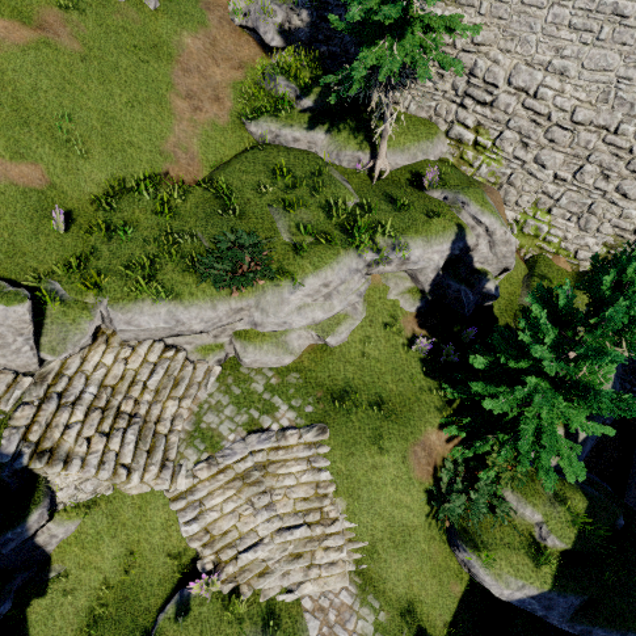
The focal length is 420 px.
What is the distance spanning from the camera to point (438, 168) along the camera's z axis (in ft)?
46.3

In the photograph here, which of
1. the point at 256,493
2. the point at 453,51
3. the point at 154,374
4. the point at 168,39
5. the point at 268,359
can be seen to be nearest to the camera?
the point at 256,493

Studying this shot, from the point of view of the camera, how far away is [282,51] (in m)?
16.3

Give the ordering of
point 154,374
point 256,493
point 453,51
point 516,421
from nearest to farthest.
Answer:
1. point 516,421
2. point 256,493
3. point 154,374
4. point 453,51

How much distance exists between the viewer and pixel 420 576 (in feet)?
35.7

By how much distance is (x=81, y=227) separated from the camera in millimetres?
12069

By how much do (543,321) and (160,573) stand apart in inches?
418

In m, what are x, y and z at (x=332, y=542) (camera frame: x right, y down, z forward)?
(0.38, 5.76, 10.74)

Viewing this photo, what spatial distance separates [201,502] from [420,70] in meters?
12.0

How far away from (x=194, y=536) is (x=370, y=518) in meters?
4.45

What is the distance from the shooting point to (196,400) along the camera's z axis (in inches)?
465

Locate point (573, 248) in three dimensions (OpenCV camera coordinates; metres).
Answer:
(9.12, -2.48, 14.91)

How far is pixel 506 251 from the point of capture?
1308 centimetres

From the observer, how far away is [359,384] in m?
12.1

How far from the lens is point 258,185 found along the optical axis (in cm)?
1356

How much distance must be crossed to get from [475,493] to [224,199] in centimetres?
1120

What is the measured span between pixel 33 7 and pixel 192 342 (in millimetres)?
11279

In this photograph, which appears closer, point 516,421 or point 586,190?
point 516,421

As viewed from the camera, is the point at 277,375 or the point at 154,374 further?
the point at 277,375

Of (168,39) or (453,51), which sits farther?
(168,39)

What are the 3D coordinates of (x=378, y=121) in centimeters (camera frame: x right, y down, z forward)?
(213, -691, 1479)

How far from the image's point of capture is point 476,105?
14.1 meters

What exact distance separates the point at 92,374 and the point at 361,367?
7.29m
